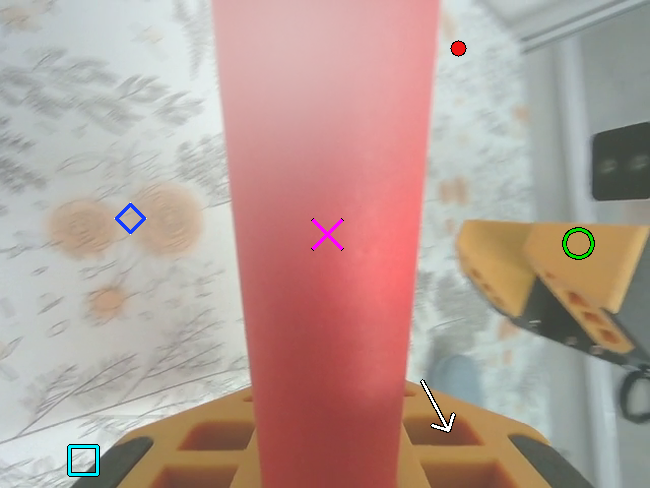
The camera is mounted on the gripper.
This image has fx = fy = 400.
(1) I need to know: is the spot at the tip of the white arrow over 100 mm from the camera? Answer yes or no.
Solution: no
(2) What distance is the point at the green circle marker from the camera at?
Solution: ~155 mm
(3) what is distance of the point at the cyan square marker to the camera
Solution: ~186 mm
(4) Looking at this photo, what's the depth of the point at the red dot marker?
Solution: ~499 mm
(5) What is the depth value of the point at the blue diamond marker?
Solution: ~209 mm
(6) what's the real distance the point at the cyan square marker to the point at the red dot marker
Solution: ~548 mm
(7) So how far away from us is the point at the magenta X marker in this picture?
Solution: ~41 mm
